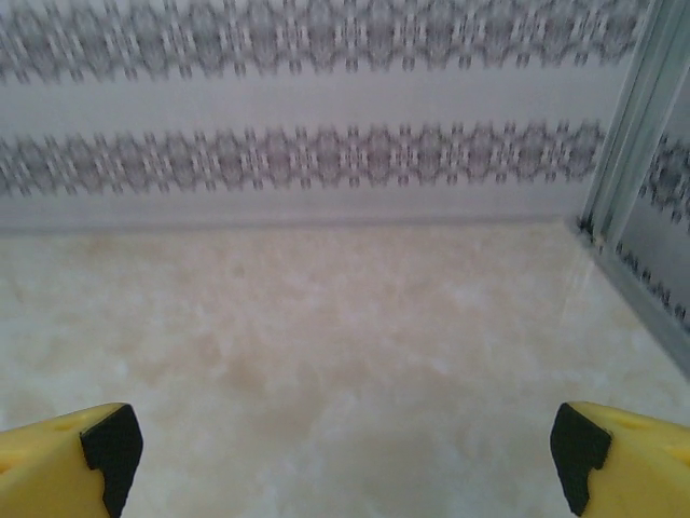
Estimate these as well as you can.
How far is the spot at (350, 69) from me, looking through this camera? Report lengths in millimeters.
Roughly 451 mm.

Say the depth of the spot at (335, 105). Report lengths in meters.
0.472 m or so.

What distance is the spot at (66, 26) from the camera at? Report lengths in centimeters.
Roughly 43.1 cm from the viewpoint.

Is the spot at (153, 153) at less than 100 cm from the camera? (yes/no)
Yes

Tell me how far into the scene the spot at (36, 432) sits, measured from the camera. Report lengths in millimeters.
Its depth is about 76 mm.

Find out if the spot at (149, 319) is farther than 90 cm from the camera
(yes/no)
No

